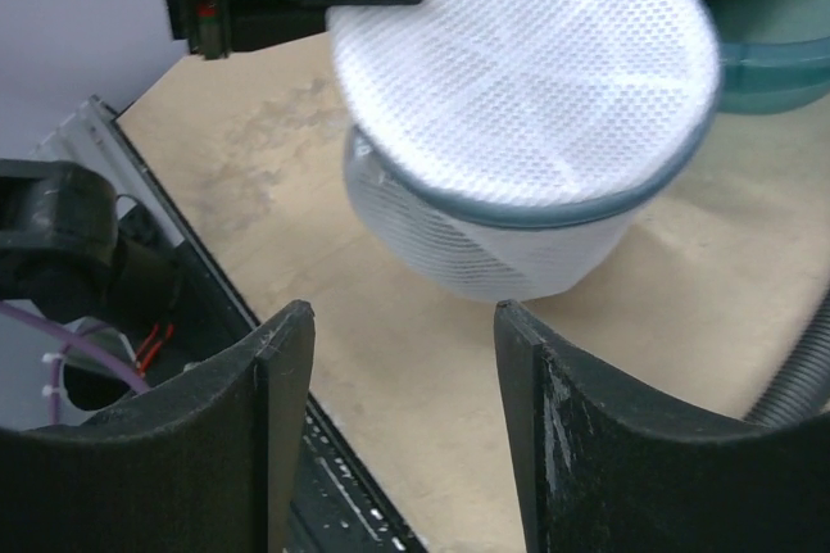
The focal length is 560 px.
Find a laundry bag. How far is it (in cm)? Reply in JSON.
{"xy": [533, 84], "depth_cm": 21.6}
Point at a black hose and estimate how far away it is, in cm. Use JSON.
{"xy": [820, 361], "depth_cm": 26.3}
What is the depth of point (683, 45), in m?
0.221
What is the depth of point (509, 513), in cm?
30.3
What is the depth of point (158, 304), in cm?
41.9
